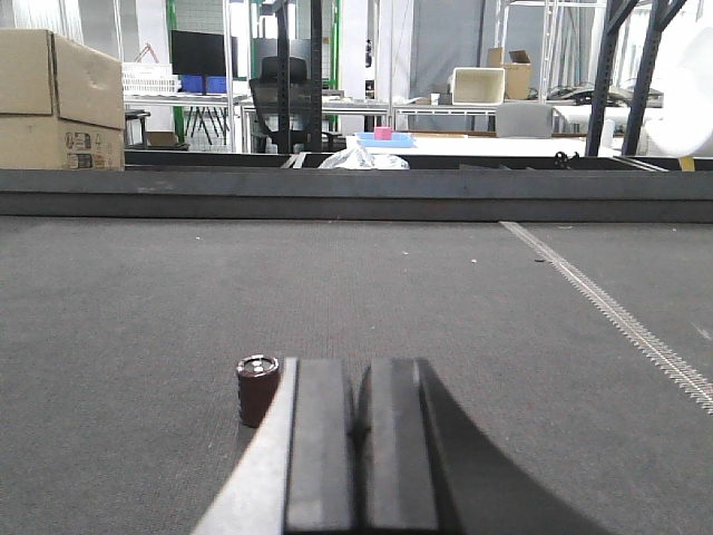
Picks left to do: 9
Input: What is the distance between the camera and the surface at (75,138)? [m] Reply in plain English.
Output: Looks like 0.919 meters.
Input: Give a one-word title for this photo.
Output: Workshop
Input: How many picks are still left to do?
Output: There are 9 picks left to do.
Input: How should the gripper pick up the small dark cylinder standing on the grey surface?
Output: Close the jaws gently around its sides and lift it straight up so that it doesn't tip over.
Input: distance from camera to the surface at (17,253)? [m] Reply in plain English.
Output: 0.715 meters.
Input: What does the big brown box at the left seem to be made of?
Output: It seems to be made of cardboard.
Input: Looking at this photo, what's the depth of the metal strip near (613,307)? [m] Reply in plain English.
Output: Close to 0.583 meters.
